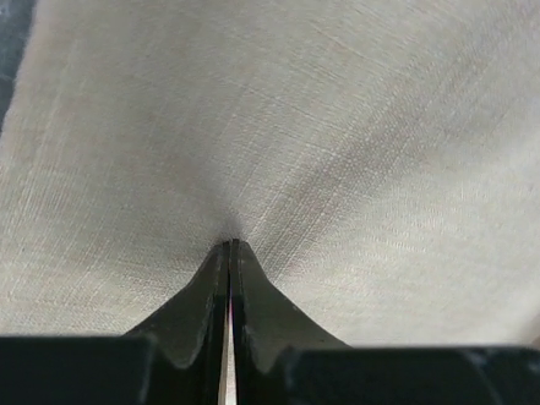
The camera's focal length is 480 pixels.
Tell me the distance from the viewpoint to pixel (88, 1).
3.6 in

Where along the depth axis is pixel (45, 21), counting from the camera?
3.6 in

Of pixel (530, 286) and pixel (538, 148), which lies nearer to the camera?
Pixel (538, 148)

Of the two, pixel (323, 335) and pixel (474, 86), which is closest to the camera?
Pixel (323, 335)

If I'm looking through this camera, how far away is pixel (20, 144)?
4.2 in

I'm wondering how far pixel (20, 144) is from pixel (88, 1).
1.5 in

